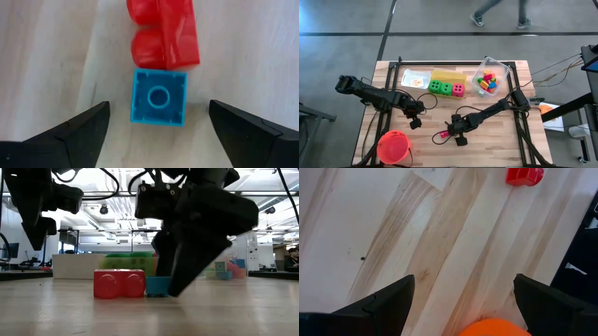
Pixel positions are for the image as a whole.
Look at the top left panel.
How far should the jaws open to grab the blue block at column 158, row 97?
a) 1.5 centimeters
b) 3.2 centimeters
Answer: b
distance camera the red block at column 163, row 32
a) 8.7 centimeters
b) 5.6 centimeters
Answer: a
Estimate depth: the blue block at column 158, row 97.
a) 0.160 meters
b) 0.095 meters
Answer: b
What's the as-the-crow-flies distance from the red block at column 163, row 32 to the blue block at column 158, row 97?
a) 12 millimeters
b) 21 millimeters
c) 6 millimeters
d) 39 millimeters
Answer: d
